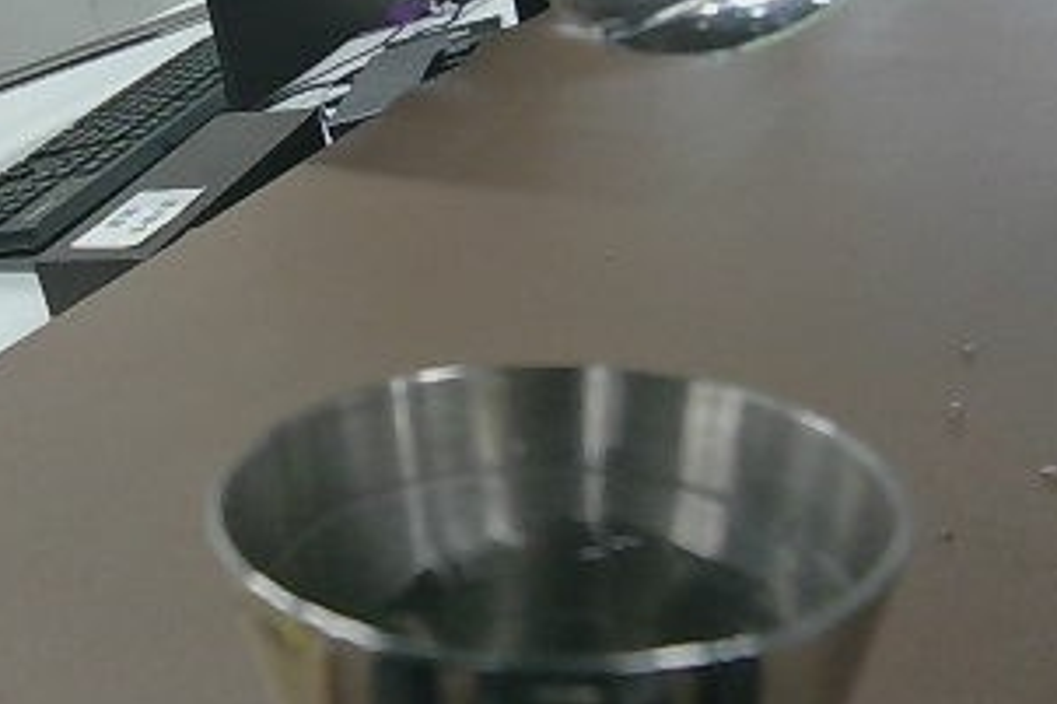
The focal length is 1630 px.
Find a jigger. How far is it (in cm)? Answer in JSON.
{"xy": [561, 604], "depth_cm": 12.4}
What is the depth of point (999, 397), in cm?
54.6
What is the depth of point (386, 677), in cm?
9.6
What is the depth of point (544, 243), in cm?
74.0
